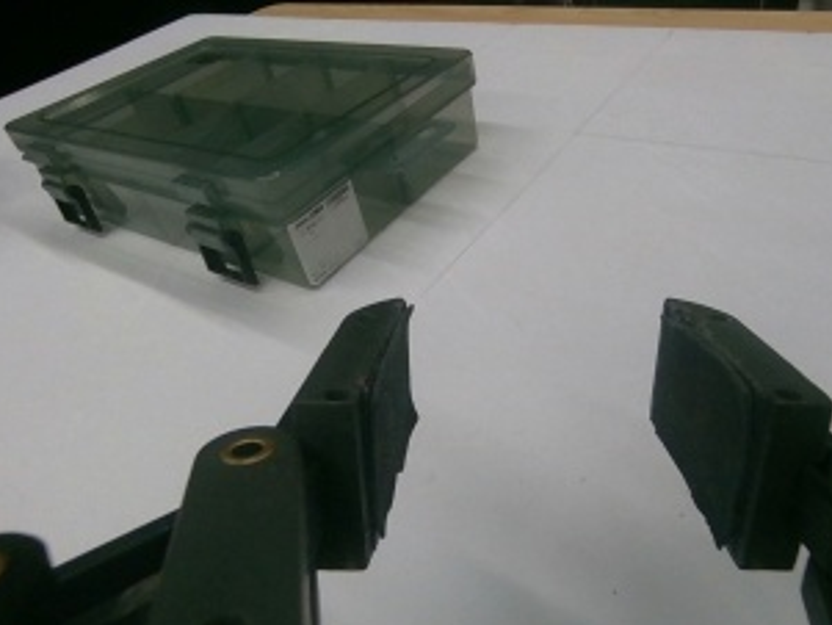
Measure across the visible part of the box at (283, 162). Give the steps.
Physical span ≈ 20.3 cm
Edge pixels: (19, 150), (450, 170)
Span in the image = √((450 − 19)² + (170 − 150)²) = 431 px
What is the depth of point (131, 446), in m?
0.19
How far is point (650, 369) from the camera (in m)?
0.18
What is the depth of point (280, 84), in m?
0.31
